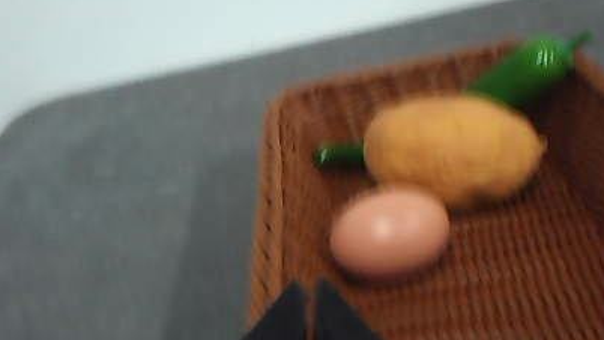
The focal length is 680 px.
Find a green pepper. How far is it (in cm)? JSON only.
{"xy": [534, 68], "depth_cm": 39.6}
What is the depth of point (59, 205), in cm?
51.2
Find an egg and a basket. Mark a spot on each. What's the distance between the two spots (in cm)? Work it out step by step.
Egg: pixel (389, 230), depth: about 32.1 cm
Basket: pixel (600, 227), depth: about 34.1 cm
Difference in the image plane: about 10.7 cm
Depth difference = 34.1 - 32.1 = 2.0 cm
Straight-line distance = sqrt(difference in the image plane^2 + depth difference^2) = sqrt(10.7^2 + 2.0^2) = 10.9 cm
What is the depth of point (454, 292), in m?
0.324
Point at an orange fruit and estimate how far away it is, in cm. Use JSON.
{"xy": [453, 146], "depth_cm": 34.8}
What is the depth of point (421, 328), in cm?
30.8
